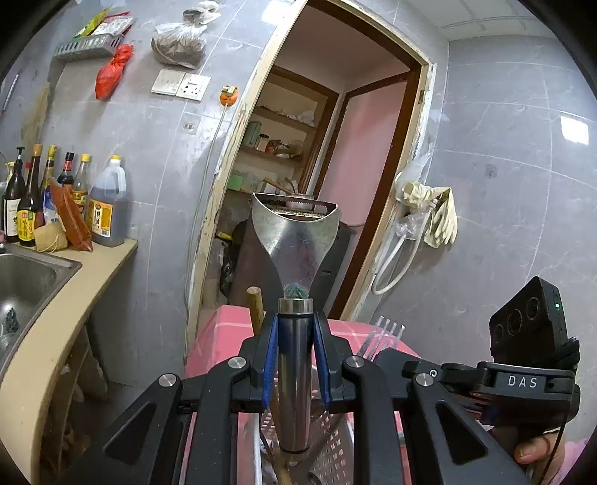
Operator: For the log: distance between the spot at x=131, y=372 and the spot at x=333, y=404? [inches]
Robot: About 43.6 in
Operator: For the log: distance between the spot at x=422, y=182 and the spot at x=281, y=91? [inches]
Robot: About 63.8 in
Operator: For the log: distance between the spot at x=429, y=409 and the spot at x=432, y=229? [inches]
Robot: About 35.1 in
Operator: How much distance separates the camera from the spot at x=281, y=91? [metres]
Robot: About 1.702 m
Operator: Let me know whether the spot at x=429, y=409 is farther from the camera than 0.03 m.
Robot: Yep
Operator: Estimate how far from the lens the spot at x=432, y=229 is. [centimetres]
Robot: About 77.4 cm
